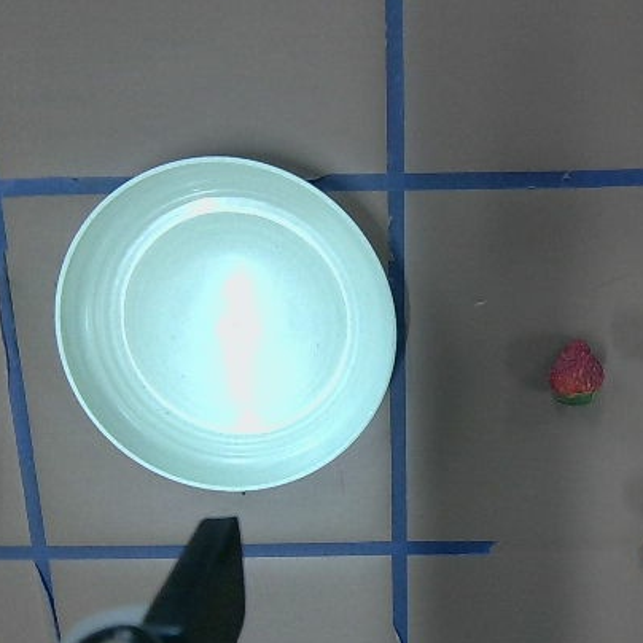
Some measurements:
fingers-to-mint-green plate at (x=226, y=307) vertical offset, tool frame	up 0.006m
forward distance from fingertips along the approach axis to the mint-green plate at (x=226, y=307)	0.293m
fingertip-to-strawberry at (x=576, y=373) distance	0.292m
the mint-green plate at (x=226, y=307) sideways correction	left 0.129m
